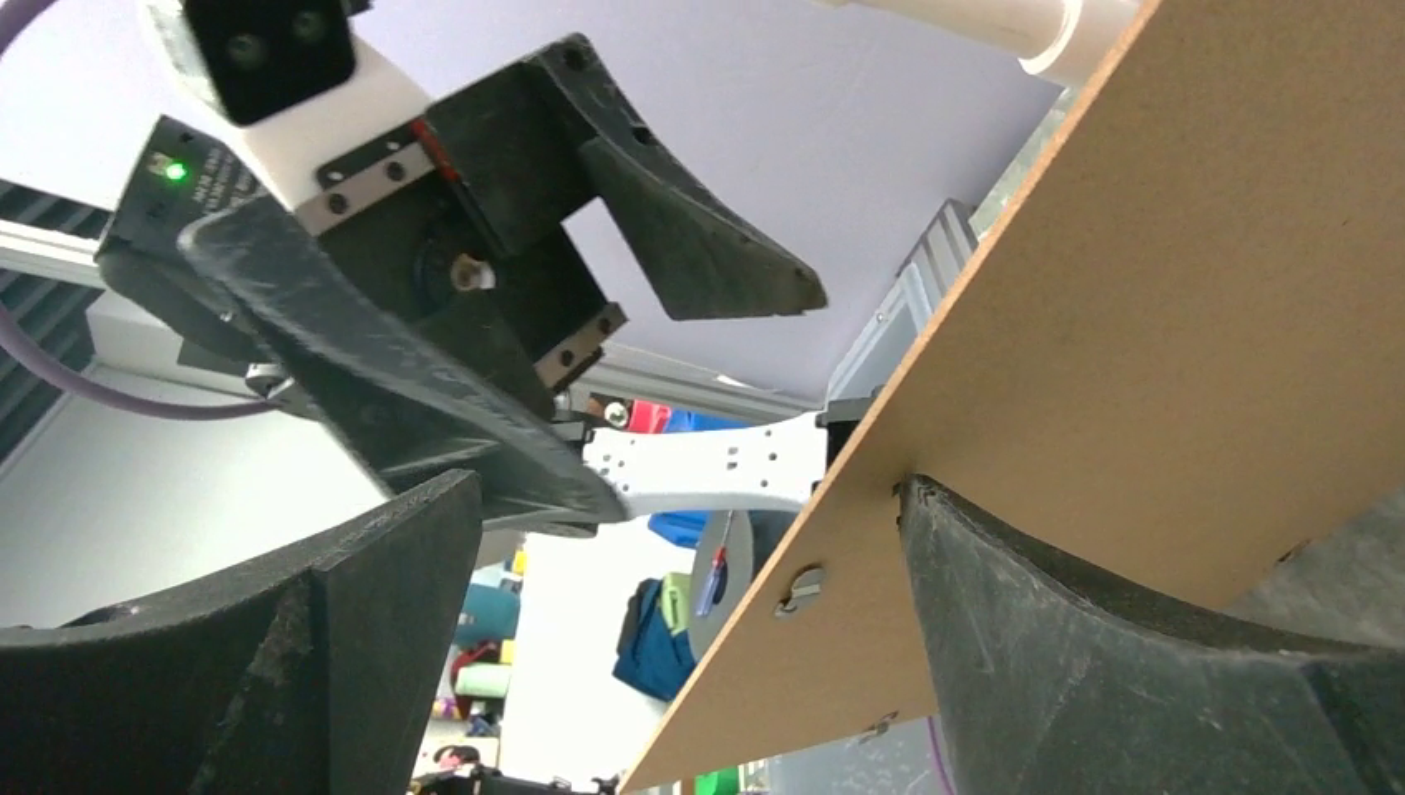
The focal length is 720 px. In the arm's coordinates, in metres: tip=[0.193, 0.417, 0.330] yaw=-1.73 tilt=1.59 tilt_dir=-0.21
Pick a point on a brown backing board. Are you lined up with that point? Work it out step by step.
Brown backing board: pixel (1144, 390)
Spot straight below the gripper: (847, 520)
Gap right in the image ≈ 0.042 m
Gap up in the image ≈ 0.020 m
Image right, in the arm's axes = (cos(yaw), sin(yaw)) = (cos(-1.73), sin(-1.73)) = (-0.159, -0.987)
Image up, in the arm's axes = (-sin(yaw), cos(yaw)) = (0.987, -0.159)
Move = gap right × image right + gap up × image up = 0.042 × (-0.159, -0.987) + 0.020 × (0.987, -0.159) = (0.013, -0.045) m
Goal = tip + move = (0.193, 0.417) + (0.013, -0.045) = (0.206, 0.372) m
Distance to move = √(0.013² + (-0.045)²) = 0.047 m
Lined up (within 0.02 m)? 0.047 ≥ 0.02, so no
